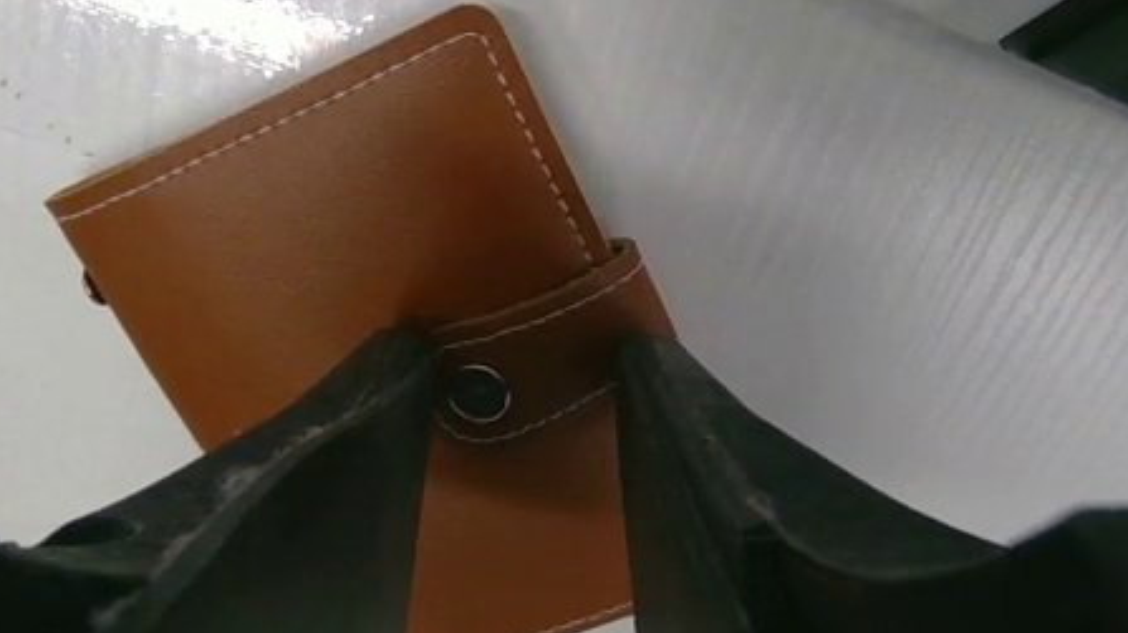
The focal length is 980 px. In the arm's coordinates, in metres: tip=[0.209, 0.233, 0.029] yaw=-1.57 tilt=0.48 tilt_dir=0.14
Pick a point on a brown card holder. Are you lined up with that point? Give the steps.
Brown card holder: at (389, 192)
Going straight down, the gripper lands at: (530, 363)
Offset right in the image ~ -0.020 m
Offset up in the image ~ 0.027 m
Image right, in the arm's axes = (cos(yaw), sin(yaw)) = (cos(-1.57), sin(-1.57)) = (0.001, -1.000)
Image up, in the arm's axes = (-sin(yaw), cos(yaw)) = (1.000, 0.001)
Move = offset right * image right + offset up * image up = -0.020 * (0.001, -1.000) + 0.027 * (1.000, 0.001) = (0.027, 0.020) m
Goal = tip + move = (0.209, 0.233) + (0.027, 0.020) = (0.236, 0.253) m
Length of the move = sqrt(0.027**2 + 0.020**2) = 0.034 m
Lined up (within 0.02 m)? 0.034 >= 0.02, so no
